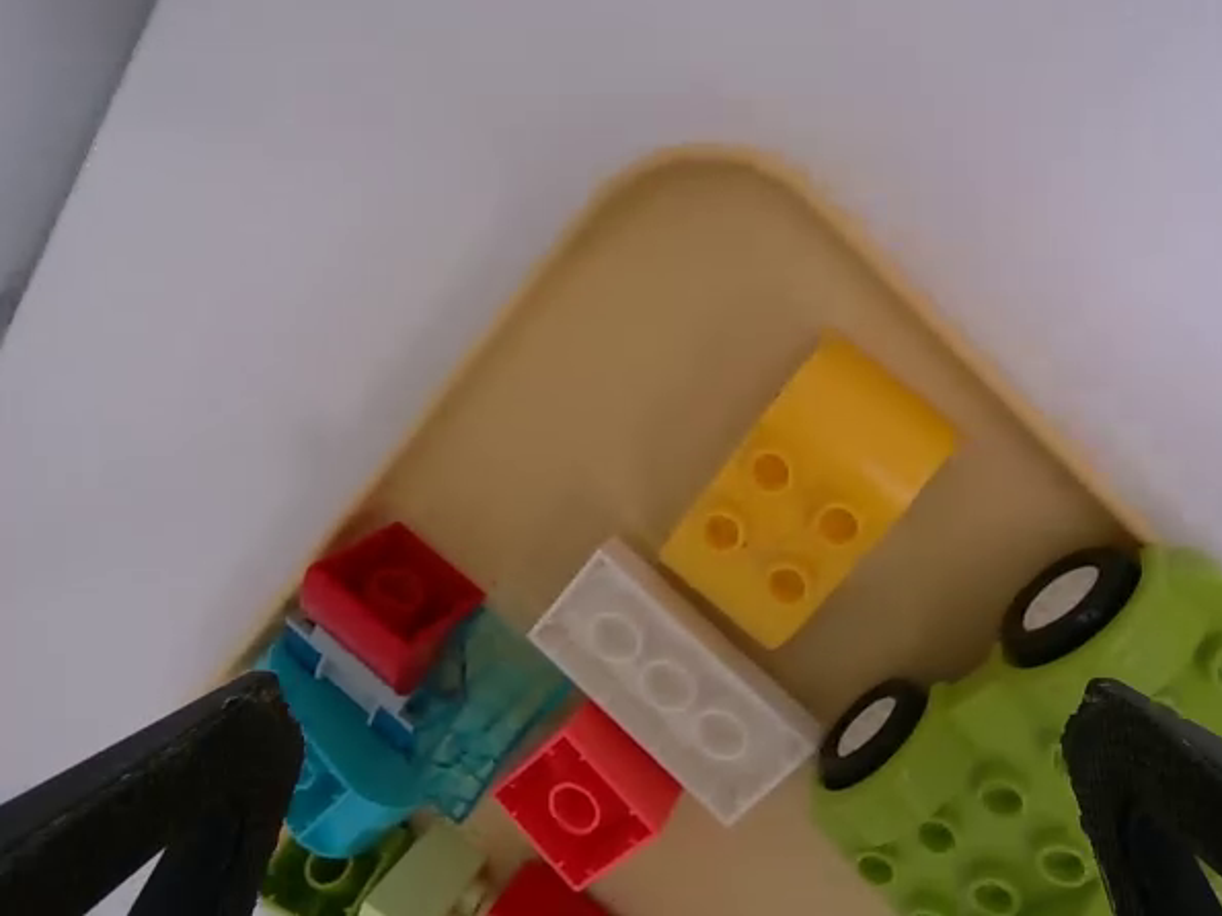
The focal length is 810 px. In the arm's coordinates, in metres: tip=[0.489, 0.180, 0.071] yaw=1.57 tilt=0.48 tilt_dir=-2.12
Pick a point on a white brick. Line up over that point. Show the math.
White brick: pixel (674, 678)
Spot straight below the gripper: (815, 545)
Offset right in the picture ≈ -0.033 m
Offset up in the picture ≈ -0.038 m
Picture right, in the arm's axes = (cos(yaw), sin(yaw)) = (cos(1.57), sin(1.57)) = (0.001, 1.000)
Picture up, in the arm's axes = (-sin(yaw), cos(yaw)) = (-1.000, 0.001)
Move = offset right × picture right + offset up × picture up = -0.033 × (0.001, 1.000) + (-0.038) × (-1.000, 0.001) = (0.038, -0.033) m
Target = tip + move = (0.489, 0.180) + (0.038, -0.033) = (0.527, 0.147) m
Length of the move = √(0.038² + (-0.033)²) = 0.050 m
Already lined up (within 0.02 m)? 0.050 ≥ 0.02, so no
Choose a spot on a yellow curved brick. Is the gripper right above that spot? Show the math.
Yellow curved brick: pixel (812, 489)
Spot straight below the gripper: (815, 545)
Offset right in the picture ≈ -0.001 m
Offset up in the picture ≈ 0.010 m
Picture right, in the arm's axes = (cos(yaw), sin(yaw)) = (cos(1.57), sin(1.57)) = (0.001, 1.000)
Picture up, in the arm's axes = (-sin(yaw), cos(yaw)) = (-1.000, 0.001)
Move = offset right × picture right + offset up × picture up = -0.001 × (0.001, 1.000) + 0.010 × (-1.000, 0.001) = (-0.010, -0.001) m
Target = tip + move = (0.489, 0.180) + (-0.010, -0.001) = (0.479, 0.179) m
Length of the move = √((-0.010)² + (-0.001)²) = 0.010 m
Lined up (within 0.02 m)? 0.010 < 0.02, so yes
